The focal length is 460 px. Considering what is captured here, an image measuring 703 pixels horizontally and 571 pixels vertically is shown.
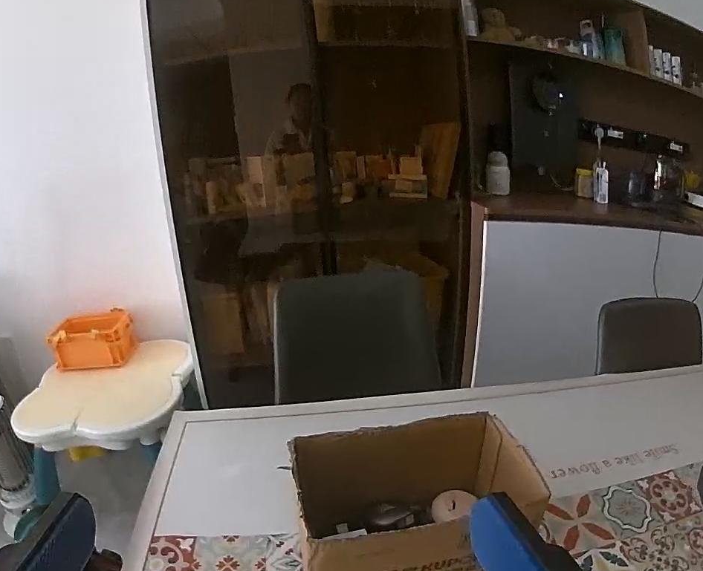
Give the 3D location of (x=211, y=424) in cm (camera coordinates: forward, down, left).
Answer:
(72.4, 23.4, 23.7)

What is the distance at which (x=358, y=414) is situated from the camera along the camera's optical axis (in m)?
0.75

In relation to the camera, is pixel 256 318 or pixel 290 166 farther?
pixel 256 318

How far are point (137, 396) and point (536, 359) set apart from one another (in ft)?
4.05

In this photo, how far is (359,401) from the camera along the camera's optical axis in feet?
2.58

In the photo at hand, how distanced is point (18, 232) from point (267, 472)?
151.3 cm

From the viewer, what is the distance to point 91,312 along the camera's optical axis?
5.159 feet

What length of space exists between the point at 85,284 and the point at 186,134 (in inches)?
31.01

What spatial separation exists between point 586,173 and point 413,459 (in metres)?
1.40

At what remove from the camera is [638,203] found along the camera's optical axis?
1408mm

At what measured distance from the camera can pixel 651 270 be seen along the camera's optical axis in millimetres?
1268

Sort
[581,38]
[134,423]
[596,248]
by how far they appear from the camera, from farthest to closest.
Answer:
[581,38]
[596,248]
[134,423]

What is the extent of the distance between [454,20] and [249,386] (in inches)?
52.17

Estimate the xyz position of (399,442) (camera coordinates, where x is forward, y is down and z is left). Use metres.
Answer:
(0.479, 0.169, -0.055)

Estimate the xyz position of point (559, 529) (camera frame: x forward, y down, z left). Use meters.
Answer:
(0.487, 0.297, -0.284)

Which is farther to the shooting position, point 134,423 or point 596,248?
point 596,248

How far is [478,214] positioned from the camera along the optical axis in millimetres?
1236

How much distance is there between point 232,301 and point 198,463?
0.81 meters

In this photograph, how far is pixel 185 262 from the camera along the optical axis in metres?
1.24

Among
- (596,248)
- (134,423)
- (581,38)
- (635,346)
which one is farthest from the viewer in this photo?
(581,38)

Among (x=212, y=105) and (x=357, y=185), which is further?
(x=357, y=185)

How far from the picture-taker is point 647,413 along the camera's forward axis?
0.71 m

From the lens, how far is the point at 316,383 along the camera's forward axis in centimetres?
105.6
